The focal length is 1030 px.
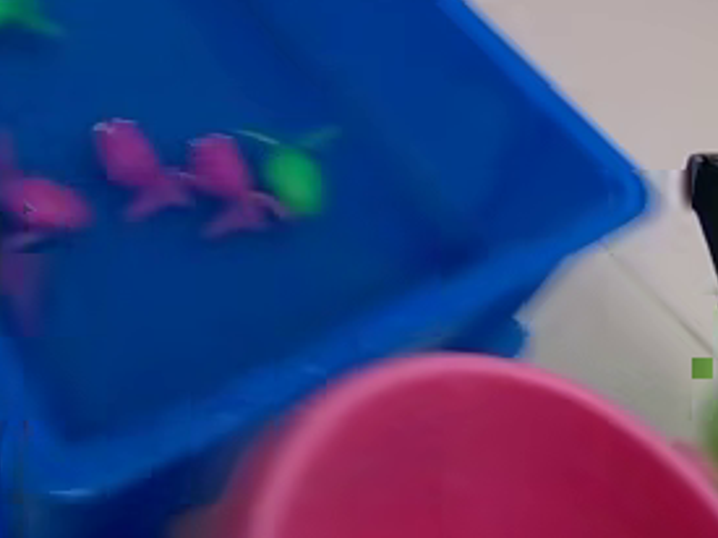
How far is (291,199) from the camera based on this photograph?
1.110 feet

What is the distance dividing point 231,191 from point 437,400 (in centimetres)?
13.4

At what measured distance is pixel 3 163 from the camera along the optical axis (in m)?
0.304

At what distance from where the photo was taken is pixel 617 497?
23.5cm

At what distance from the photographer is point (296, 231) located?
337 millimetres

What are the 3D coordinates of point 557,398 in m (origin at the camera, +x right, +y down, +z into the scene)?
(0.041, 0.026, 0.225)

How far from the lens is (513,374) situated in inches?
8.72

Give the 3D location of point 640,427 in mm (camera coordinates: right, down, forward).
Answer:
(59, 33, 229)

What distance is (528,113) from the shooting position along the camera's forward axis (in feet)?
1.045

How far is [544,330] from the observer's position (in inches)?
13.80

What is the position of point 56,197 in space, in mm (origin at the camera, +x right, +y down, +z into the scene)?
(-90, -21, 299)

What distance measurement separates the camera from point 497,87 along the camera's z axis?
0.324 metres

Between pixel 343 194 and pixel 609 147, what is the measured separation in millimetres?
92

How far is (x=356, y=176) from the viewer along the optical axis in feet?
1.183

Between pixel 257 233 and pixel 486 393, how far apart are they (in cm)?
12.7
